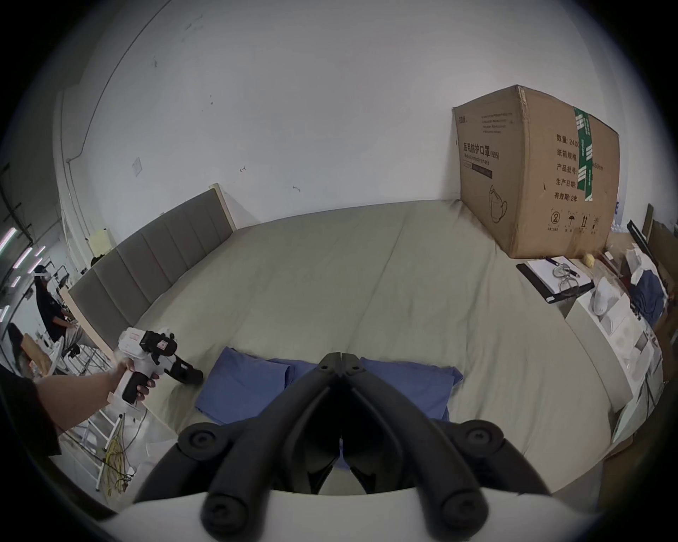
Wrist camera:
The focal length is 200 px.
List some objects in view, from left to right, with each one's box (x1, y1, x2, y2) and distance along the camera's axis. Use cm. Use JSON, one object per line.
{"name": "blue folded cloth", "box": [196, 348, 463, 424], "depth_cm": 31.7}
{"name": "dark blue cloth", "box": [196, 347, 290, 424], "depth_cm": 31.7}
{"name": "dark blue cloth", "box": [361, 358, 463, 420], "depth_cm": 25.9}

